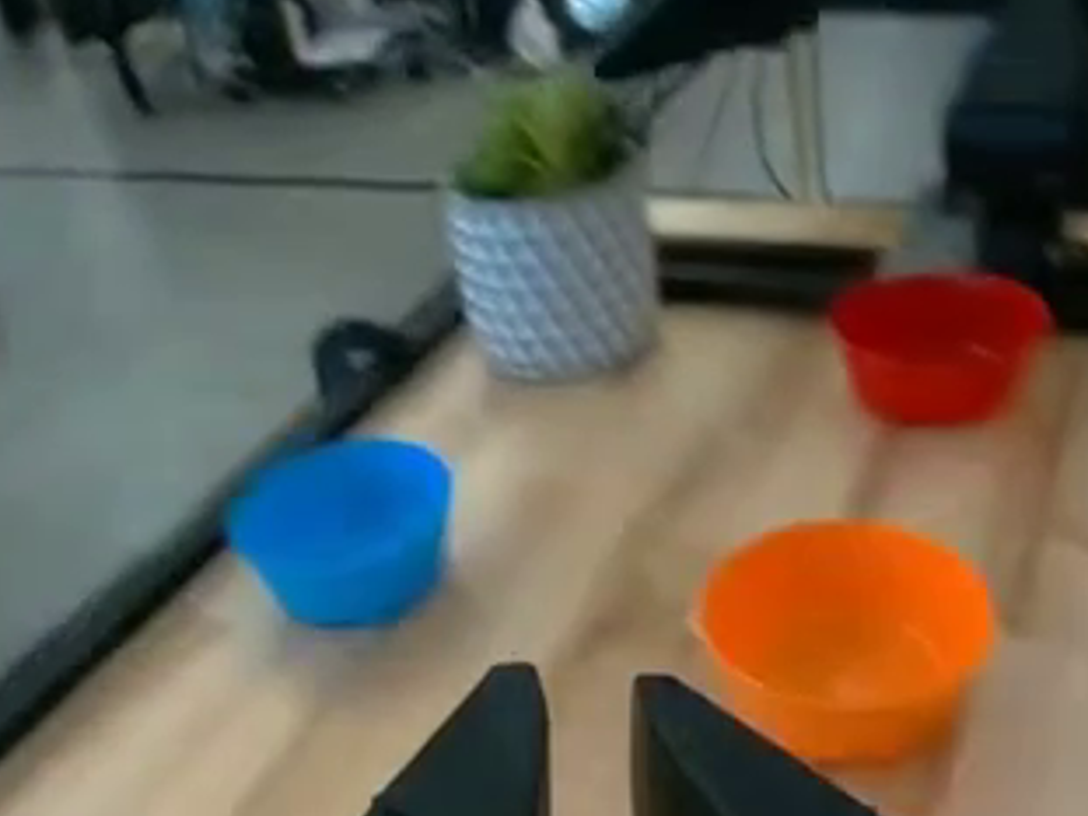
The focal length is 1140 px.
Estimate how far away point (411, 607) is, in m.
0.588
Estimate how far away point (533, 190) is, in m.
0.713
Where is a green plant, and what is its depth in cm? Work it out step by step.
Location: (557, 141)
Opposite edges: (470, 155), (623, 117)
Size in the image = √((623 − 470)² + (155 − 117)²) = 158 px
Actual size ≈ 9.8 cm
Depth = focal length × actual size ÷ size in the image = 1140 × 9.8 ÷ 158 = 70.7 cm
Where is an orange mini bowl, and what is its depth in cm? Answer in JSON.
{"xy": [844, 621], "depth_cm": 52.3}
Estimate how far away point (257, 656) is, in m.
0.576
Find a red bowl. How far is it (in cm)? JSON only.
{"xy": [939, 334], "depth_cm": 68.8}
